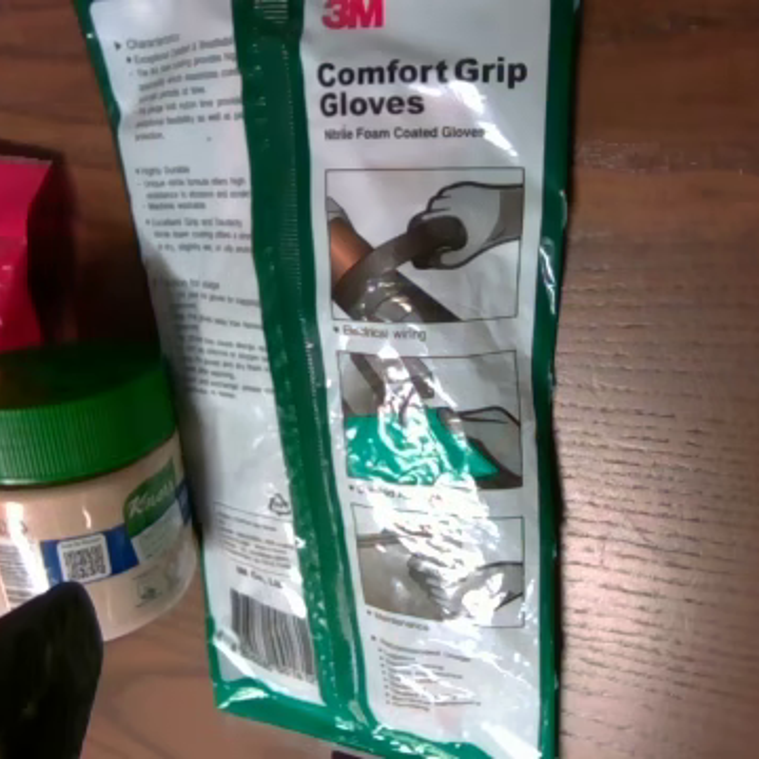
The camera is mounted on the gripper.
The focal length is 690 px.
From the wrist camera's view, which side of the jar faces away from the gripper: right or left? left
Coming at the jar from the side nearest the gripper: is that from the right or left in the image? right
